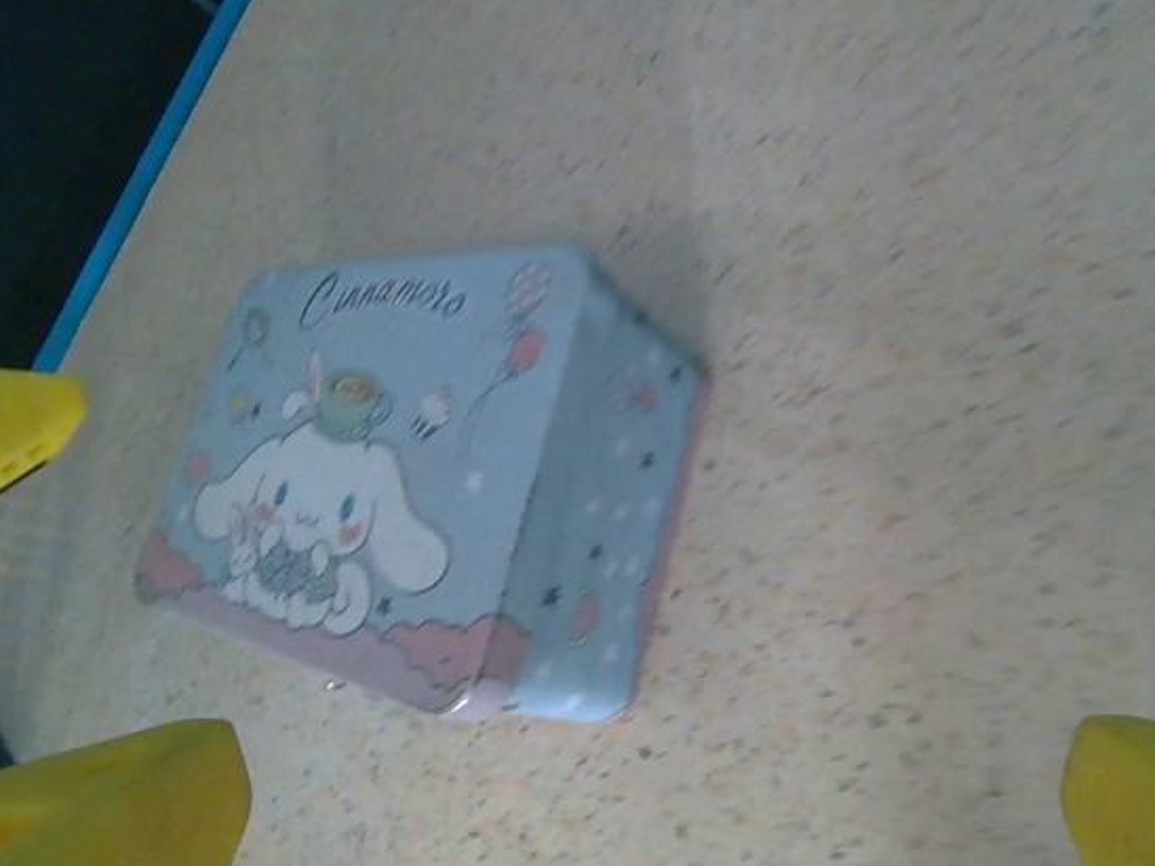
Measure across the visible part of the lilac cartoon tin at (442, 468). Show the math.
Real size ≈ 12.5 cm
Endpoints: (364, 685), (522, 251)
Size in pixels = sqrt((522 - 364)^2 + (685 - 251)^2) = 462 px
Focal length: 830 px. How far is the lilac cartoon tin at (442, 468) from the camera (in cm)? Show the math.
Distance from the camera = focal length * real size / size in pixels = 830 * 12.5 / 462 = 22.5 cm
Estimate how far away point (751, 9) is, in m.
0.325
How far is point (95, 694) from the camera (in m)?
0.422
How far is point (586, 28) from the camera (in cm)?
37.9
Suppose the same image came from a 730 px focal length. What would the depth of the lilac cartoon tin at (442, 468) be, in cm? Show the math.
Distance from the camera = focal length * real size / size in pixels = 730 * 12.5 / 462 = 19.8 cm
